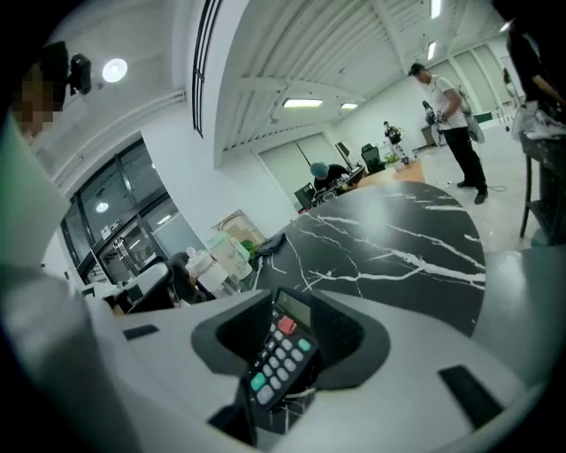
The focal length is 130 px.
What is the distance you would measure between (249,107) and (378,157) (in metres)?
3.216

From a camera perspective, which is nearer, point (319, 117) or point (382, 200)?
point (382, 200)

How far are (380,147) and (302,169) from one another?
10.837 ft

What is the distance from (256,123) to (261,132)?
565mm

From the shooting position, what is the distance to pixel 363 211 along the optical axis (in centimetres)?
36.5

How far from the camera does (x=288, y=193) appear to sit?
4027 millimetres

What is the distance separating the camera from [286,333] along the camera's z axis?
0.486 feet

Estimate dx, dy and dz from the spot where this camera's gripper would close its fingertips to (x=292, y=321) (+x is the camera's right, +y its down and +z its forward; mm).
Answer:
(17, 79, 53)

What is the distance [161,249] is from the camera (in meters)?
2.484

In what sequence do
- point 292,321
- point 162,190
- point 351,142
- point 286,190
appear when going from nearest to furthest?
point 292,321 < point 162,190 < point 286,190 < point 351,142

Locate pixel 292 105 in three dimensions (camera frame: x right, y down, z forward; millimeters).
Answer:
(141, -2341, 2089)

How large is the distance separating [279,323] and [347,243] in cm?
21.9

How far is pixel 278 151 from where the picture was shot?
4.078 m

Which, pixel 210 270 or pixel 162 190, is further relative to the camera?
pixel 162 190

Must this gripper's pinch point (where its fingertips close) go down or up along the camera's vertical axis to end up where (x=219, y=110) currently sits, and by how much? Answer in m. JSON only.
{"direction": "up", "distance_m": 1.690}

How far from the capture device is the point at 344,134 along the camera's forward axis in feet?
15.810

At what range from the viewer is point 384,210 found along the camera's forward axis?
0.299m

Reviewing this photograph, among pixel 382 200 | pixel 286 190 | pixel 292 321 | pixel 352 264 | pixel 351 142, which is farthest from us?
pixel 351 142

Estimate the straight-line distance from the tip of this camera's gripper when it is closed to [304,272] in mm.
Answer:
208

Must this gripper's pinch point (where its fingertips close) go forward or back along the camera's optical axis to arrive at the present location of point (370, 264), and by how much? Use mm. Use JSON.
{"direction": "forward", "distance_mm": 90}

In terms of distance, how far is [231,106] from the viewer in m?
1.639

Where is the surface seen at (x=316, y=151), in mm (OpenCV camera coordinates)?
(1238, -2934, 4848)

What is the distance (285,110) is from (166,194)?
140.62 inches

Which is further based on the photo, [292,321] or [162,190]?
[162,190]

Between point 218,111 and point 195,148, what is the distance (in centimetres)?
184.8

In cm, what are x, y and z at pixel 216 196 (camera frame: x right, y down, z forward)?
(-162.9, -67.4, 291.6)

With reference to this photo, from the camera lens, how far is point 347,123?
173.13 inches
